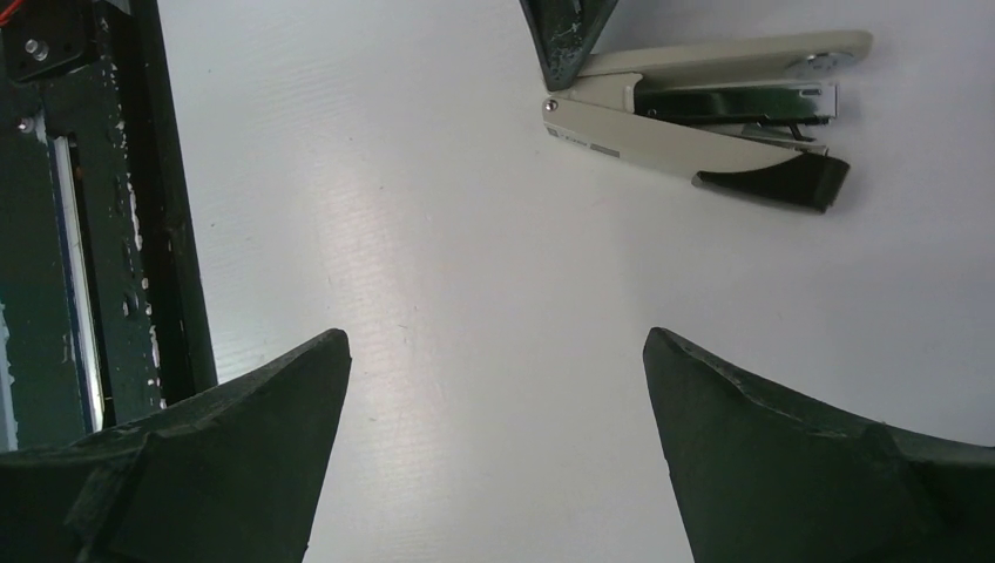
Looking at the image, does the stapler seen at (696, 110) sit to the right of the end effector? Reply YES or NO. YES
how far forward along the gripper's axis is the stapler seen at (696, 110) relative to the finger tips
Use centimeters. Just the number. 14
